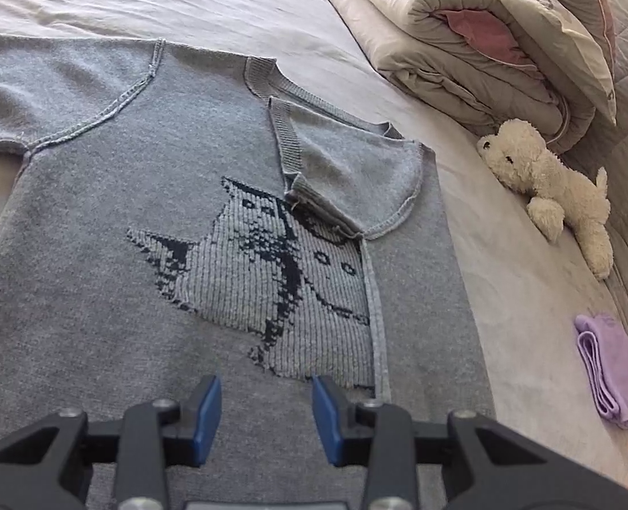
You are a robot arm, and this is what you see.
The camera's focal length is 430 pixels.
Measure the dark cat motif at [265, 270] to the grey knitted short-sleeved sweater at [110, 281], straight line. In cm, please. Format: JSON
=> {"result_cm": 8.9}
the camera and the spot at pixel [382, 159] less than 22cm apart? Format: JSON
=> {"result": false}
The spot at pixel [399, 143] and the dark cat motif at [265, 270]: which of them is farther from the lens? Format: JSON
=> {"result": "spot at pixel [399, 143]"}
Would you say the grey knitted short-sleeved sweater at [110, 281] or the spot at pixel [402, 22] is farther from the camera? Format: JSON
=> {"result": "spot at pixel [402, 22]"}
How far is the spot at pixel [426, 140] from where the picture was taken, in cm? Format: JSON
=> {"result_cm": 56.7}
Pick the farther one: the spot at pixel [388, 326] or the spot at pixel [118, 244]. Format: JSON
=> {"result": "spot at pixel [388, 326]"}
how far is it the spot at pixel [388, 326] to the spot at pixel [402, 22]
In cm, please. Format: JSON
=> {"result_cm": 58.8}
